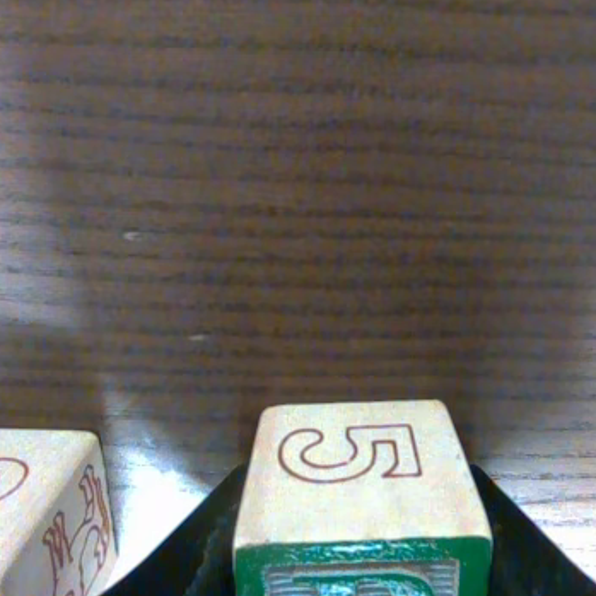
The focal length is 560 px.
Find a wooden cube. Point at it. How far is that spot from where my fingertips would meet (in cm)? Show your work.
Where the fingertips would meet: pixel (345, 497), depth ≈ 9.5 cm
Wooden cube: pixel (364, 530), depth ≈ 6.4 cm
Forward = object depth − fingertip depth = 6.4 − 9.5 = -3.1 cm
Right of the fingertips ≈ 0.3 cm
Down from the fingertips ≈ -0.7 cm
Total distance = √(forward² + right² + down²) = √((-3.1)² + 0.3² + (-0.7)²) = 3.2 cm
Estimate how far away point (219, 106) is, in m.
0.073
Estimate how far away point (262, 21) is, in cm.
7.0
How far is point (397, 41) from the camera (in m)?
0.071
